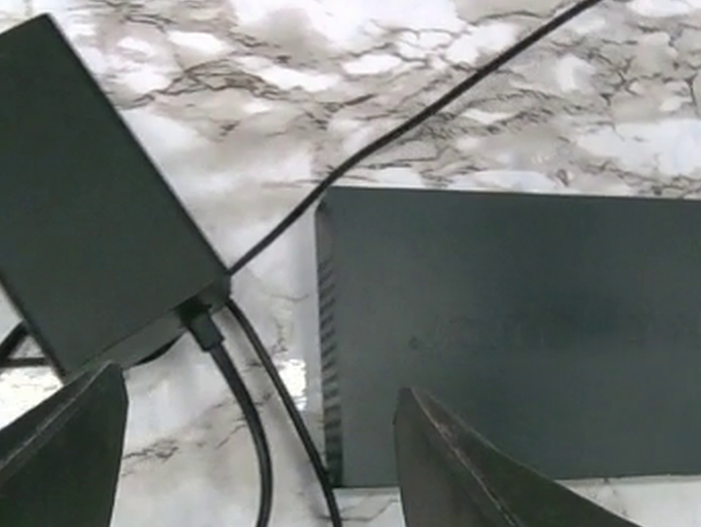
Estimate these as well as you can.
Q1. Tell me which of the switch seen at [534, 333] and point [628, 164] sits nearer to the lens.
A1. the switch seen at [534, 333]

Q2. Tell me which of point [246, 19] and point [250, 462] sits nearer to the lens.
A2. point [250, 462]

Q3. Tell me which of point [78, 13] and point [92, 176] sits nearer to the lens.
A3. point [92, 176]

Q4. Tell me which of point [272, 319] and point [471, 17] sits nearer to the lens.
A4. point [272, 319]

